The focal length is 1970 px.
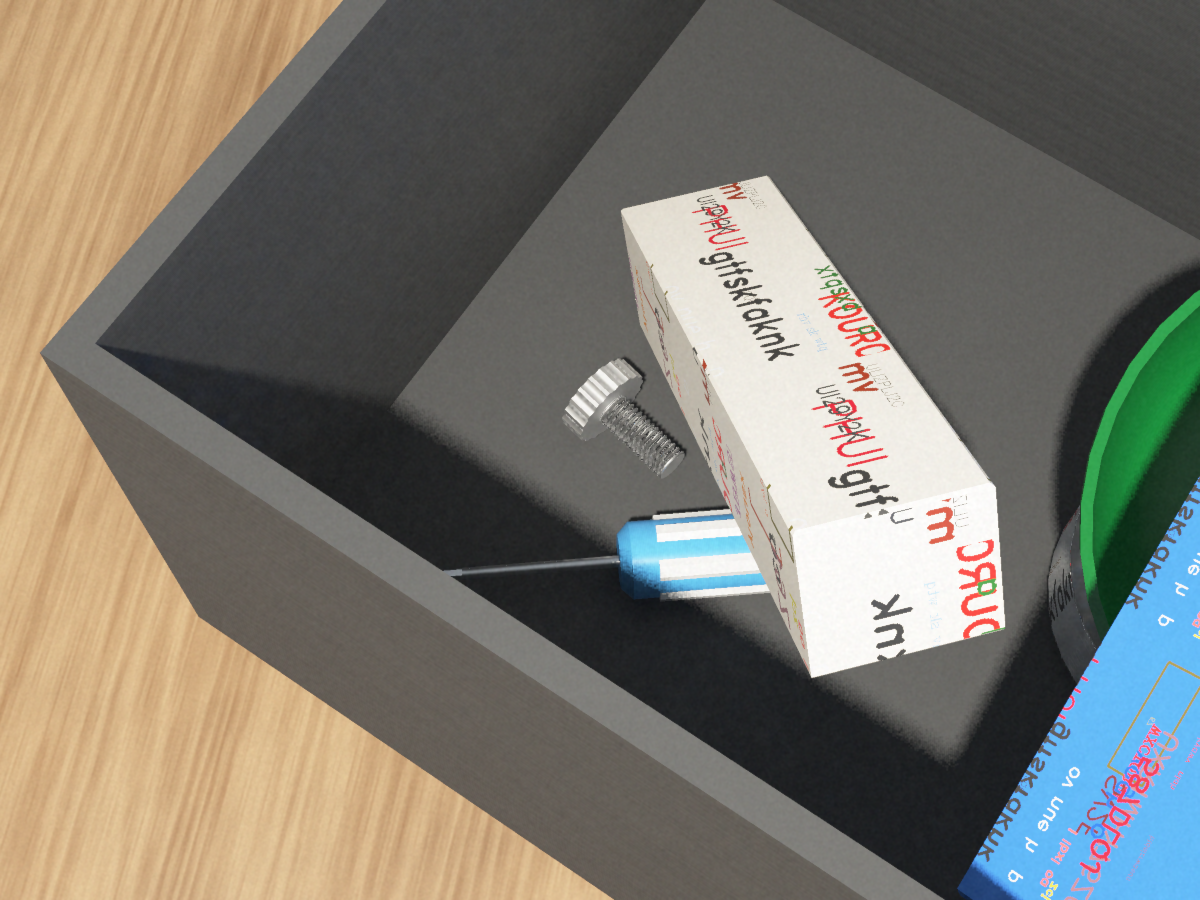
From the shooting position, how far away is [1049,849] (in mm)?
378

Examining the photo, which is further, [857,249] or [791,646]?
[857,249]

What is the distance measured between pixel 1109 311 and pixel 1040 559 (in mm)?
79

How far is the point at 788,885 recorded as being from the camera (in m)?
0.365

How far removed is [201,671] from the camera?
0.525 meters

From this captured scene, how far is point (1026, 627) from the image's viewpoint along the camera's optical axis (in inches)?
20.84

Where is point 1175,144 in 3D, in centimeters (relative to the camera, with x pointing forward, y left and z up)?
(54.5, -15.9, 8.4)

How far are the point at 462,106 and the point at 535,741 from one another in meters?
0.162

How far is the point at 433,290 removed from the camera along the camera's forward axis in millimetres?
529

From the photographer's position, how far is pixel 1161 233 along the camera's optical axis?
574 millimetres

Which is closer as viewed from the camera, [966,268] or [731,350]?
[731,350]

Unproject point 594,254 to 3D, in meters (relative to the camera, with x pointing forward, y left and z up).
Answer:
(0.570, 0.002, 0.057)

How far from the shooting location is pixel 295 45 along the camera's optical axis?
0.598 metres

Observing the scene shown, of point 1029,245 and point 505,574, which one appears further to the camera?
point 1029,245

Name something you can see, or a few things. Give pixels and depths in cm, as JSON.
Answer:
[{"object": "box", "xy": [815, 431], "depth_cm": 42.5}]

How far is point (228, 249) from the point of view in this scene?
403 mm

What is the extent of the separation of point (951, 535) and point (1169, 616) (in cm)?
4.6
